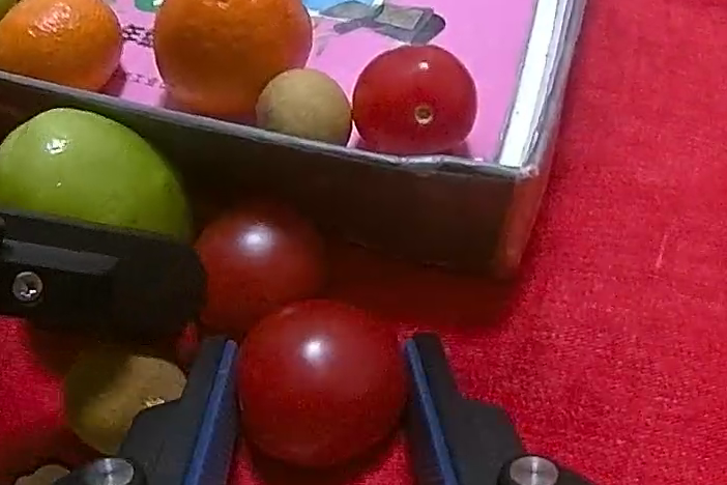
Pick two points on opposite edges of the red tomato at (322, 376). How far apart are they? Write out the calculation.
True size ≈ 3.2 cm
Opposite edges: (322, 298), (322, 472)
Size in pixels = 472 − 298 = 174 px
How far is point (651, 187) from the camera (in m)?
0.14
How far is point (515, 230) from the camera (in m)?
0.12
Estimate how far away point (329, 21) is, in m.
0.19
